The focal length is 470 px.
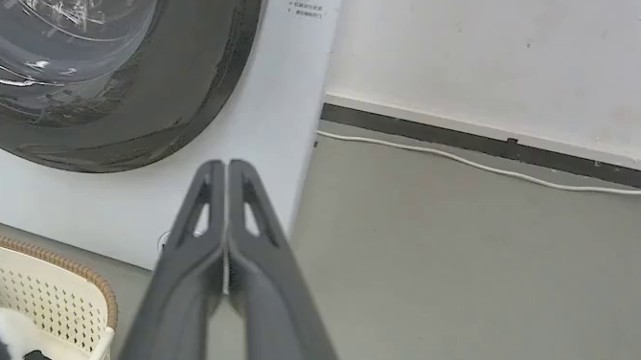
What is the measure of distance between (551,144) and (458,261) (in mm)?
356

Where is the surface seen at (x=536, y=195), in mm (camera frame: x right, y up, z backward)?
(410, -29, -1018)

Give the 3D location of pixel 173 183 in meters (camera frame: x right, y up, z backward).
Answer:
(-0.173, -0.002, -0.550)

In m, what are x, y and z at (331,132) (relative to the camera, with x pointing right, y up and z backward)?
(0.022, 0.105, -1.054)

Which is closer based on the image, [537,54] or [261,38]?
[261,38]

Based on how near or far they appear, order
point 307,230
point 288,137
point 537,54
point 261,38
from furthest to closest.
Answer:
1. point 537,54
2. point 307,230
3. point 288,137
4. point 261,38

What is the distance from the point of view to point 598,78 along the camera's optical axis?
96.0 cm

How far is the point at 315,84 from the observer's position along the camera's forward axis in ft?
1.483

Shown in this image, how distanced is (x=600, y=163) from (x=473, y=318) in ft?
1.583

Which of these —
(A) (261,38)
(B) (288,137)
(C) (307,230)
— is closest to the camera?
(A) (261,38)

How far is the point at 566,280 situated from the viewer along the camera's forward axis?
2.837 feet

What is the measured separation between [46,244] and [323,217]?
1.538 feet

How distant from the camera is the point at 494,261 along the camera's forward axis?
867 millimetres

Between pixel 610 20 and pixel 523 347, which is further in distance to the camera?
pixel 610 20

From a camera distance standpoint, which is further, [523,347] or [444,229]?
[444,229]

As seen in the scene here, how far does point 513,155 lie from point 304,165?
685 mm

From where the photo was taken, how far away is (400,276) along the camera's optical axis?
803mm

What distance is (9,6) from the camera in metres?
0.496

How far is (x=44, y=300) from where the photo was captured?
537 mm

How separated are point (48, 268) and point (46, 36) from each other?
0.904 feet

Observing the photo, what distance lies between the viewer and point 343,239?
836 mm

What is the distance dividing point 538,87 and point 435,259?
396 mm

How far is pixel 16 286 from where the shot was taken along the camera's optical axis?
1.763 ft
